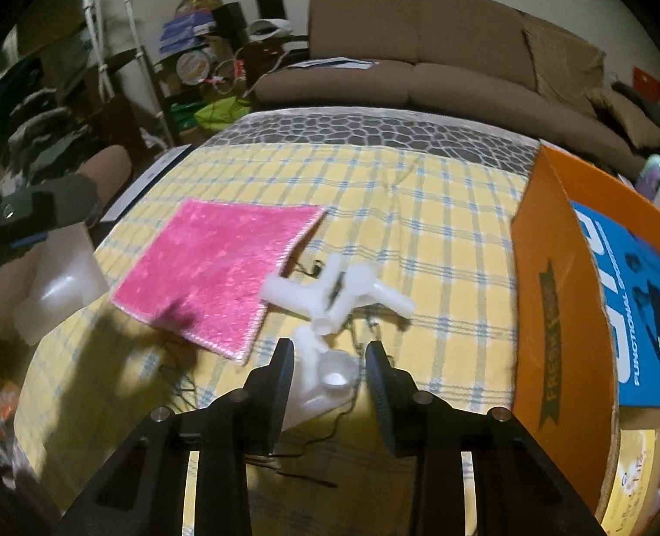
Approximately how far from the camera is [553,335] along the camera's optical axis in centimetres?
10.0

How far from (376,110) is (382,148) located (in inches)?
7.14

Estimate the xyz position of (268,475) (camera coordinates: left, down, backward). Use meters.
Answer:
(0.034, 0.113, -0.111)

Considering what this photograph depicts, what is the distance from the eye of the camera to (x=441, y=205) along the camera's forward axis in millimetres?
241

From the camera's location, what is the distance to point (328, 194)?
26.2cm

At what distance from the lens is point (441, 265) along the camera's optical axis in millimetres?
195

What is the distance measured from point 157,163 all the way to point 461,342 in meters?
0.97

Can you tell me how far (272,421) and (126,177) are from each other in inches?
36.37

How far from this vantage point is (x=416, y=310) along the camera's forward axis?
173 mm

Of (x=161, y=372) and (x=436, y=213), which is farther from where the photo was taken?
(x=436, y=213)

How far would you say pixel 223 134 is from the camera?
1.437 feet

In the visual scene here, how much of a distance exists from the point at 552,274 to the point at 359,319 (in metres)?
0.13

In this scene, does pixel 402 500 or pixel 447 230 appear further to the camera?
pixel 447 230

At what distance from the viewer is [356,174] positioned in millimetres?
282

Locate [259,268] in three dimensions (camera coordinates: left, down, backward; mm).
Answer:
(48, 0, -177)

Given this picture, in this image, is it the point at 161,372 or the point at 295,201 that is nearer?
the point at 161,372

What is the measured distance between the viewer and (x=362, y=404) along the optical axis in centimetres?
13.5
